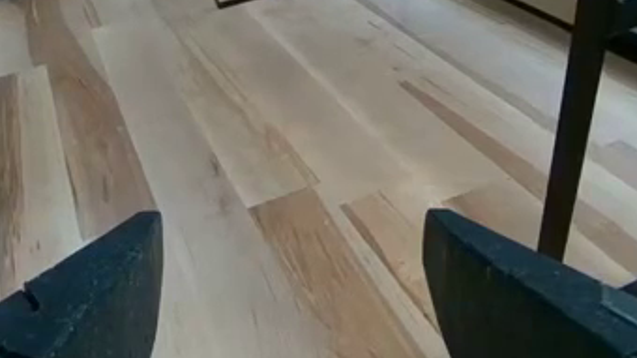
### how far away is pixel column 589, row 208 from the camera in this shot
roughly 31.8 cm

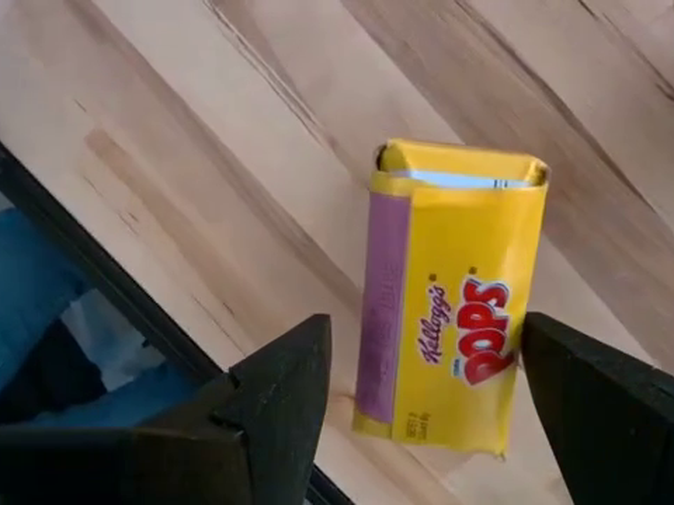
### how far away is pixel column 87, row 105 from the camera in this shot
roughly 25.6 cm

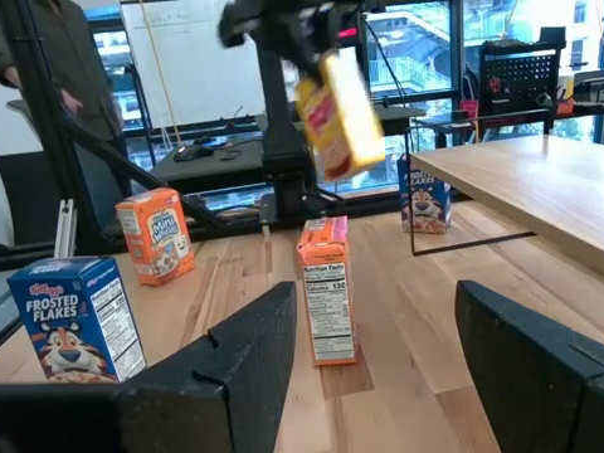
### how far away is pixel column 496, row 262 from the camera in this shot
roughly 51.9 cm

